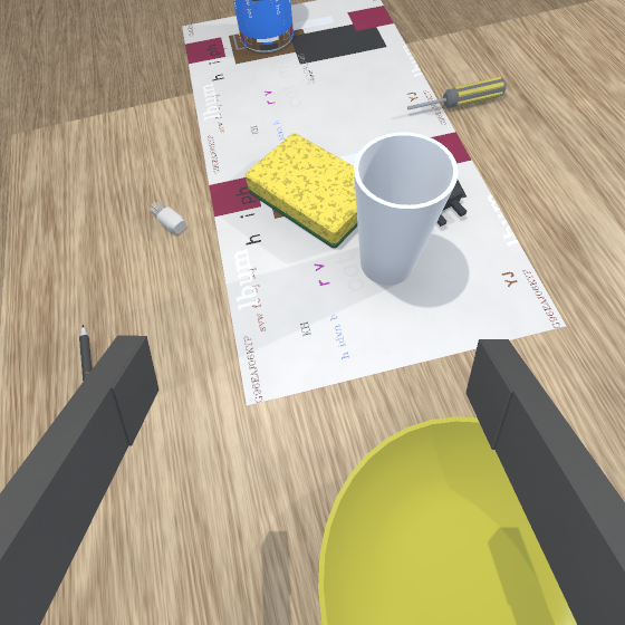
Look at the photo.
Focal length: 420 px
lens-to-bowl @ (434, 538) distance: 27.3 cm
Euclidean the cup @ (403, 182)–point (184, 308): 20.7 cm
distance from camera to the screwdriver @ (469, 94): 44.1 cm
